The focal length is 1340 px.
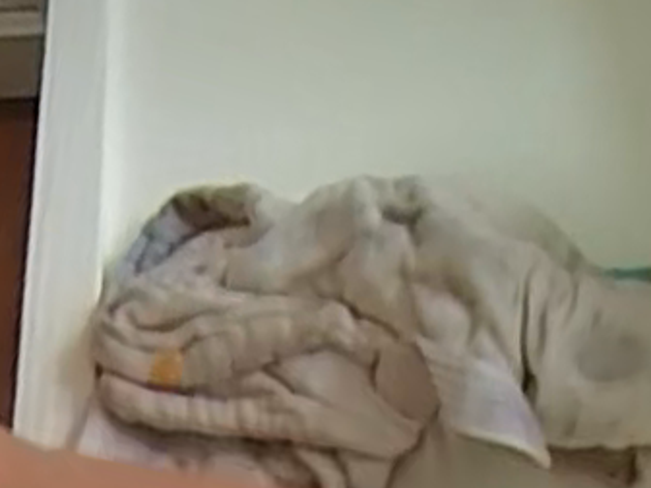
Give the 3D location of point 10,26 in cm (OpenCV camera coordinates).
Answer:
(-28.8, -20.0, 122.9)

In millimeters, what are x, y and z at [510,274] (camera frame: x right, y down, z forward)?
(42, 7, 301)

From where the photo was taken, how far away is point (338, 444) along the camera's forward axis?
0.304m

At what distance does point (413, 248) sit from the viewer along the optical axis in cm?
29.9

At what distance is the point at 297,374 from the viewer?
30.9 cm

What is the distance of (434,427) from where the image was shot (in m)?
0.310

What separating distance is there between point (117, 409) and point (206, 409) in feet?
0.072

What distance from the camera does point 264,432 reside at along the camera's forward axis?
311mm

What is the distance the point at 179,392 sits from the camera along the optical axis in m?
0.319

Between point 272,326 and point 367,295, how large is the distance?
0.95 inches

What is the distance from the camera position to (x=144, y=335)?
322 mm

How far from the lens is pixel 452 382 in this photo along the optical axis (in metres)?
0.278

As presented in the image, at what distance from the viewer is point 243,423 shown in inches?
12.33

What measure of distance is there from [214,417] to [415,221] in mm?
66

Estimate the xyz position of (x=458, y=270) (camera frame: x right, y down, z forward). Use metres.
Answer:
(0.029, 0.006, 0.294)

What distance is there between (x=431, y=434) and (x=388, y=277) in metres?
0.039

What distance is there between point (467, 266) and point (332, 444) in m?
0.051
